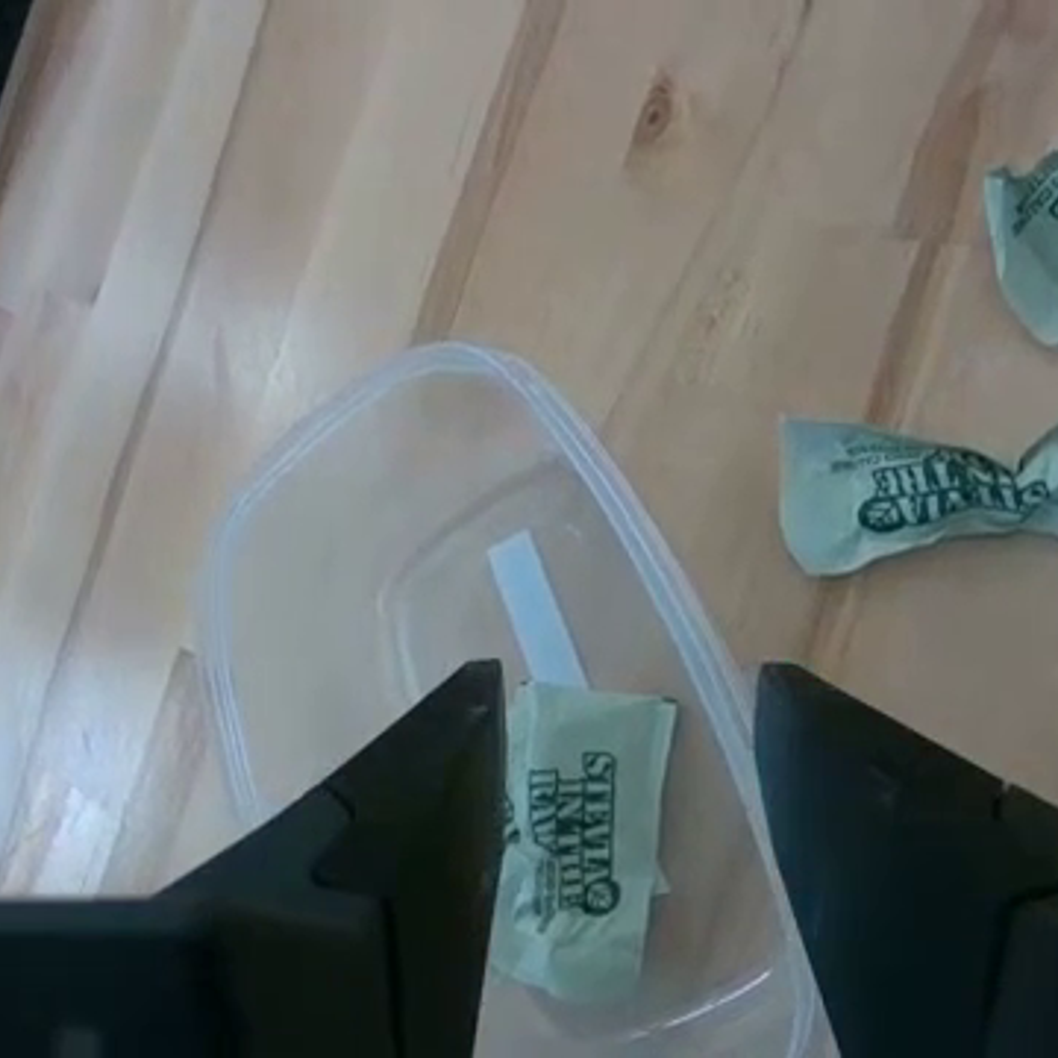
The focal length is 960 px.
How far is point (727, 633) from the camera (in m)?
0.190
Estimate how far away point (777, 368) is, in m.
0.194
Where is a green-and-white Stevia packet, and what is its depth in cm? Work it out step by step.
Location: (586, 736)
Edges: (562, 997), (594, 693)
Size in pixels = sqrt((594 - 562)**2 + (997 - 693)**2) = 306 px
True size ~ 5.9 cm
Distance = focal length * true size / size in pixels = 960 * 5.9 / 306 = 18.5 cm
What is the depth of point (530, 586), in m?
0.213
